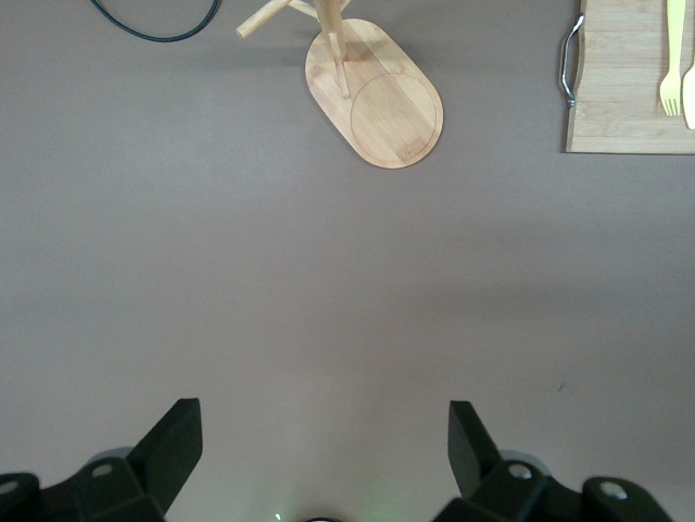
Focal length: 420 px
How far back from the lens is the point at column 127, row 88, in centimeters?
About 59.9 cm from the camera.
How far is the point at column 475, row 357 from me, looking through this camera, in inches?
Somewhere near 25.9 in.
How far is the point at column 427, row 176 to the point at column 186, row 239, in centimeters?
37.3 cm
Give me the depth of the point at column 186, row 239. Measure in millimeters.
637 mm.
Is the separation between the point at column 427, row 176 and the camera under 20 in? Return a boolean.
False
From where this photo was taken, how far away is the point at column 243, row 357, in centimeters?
67.0 cm or so.
